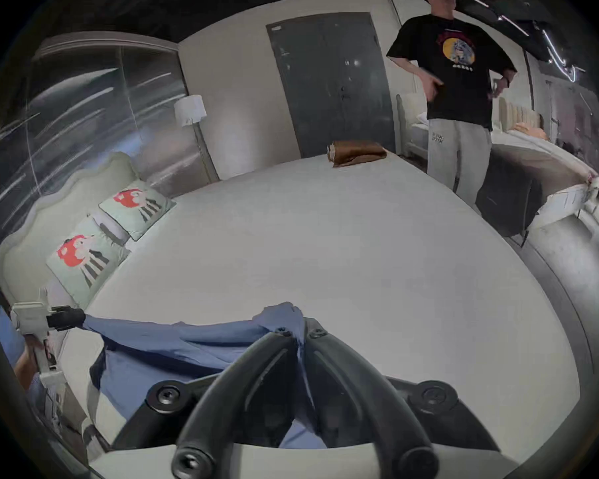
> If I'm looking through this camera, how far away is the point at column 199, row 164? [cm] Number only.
228.8
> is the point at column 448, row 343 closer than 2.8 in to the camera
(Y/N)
N
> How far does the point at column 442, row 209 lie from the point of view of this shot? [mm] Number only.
404
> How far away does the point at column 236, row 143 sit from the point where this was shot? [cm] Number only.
247.2
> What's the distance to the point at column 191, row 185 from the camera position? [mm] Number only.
2130
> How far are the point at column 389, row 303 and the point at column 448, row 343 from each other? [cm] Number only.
11.4
